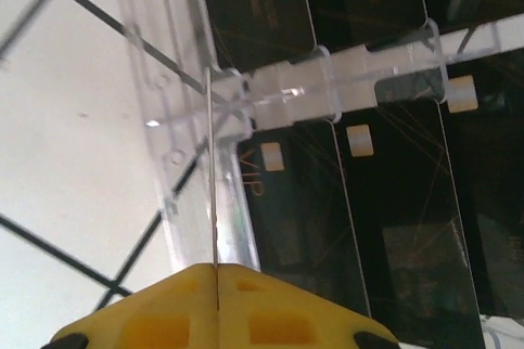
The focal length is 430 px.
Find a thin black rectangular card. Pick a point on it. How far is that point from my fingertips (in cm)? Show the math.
Where the fingertips would meet: at (217, 288), depth ≈ 9.3 cm
Thin black rectangular card: at (397, 173), depth ≈ 14.3 cm
Forward = object depth - fingertip depth = 14.3 - 9.3 = 5.0 cm
Right of the fingertips ≈ 6.2 cm
Down from the fingertips ≈ -2.0 cm
Straight-line distance = √(forward² + right² + down²) = √(5.0² + 6.2² + (-2.0)²) = 8.2 cm
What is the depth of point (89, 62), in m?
0.195
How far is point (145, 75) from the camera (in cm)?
20.1
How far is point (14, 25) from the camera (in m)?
0.187
